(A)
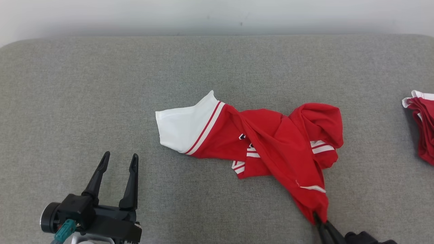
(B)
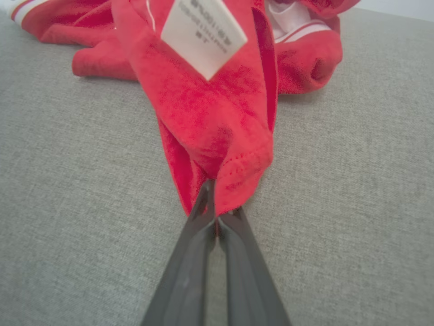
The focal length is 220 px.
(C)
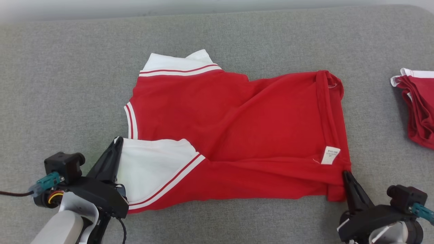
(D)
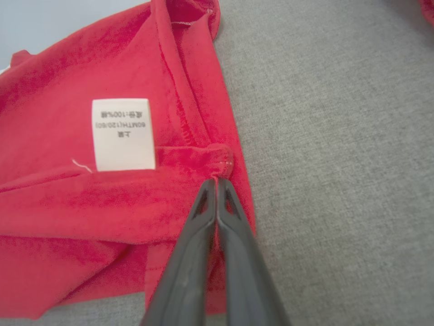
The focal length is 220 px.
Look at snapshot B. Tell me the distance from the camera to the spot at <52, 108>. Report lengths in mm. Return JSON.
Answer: {"estimate_mm": 155}
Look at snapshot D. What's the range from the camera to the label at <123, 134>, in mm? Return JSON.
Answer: {"estimate_mm": 103}
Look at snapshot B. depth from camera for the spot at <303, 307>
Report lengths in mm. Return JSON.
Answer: {"estimate_mm": 87}
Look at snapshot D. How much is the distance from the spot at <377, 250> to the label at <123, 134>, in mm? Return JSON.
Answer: {"estimate_mm": 114}
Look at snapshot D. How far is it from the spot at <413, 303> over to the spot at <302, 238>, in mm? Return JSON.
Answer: {"estimate_mm": 40}
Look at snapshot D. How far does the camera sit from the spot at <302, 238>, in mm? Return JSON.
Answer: {"estimate_mm": 88}
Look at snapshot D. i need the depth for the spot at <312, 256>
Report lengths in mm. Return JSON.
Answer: {"estimate_mm": 85}
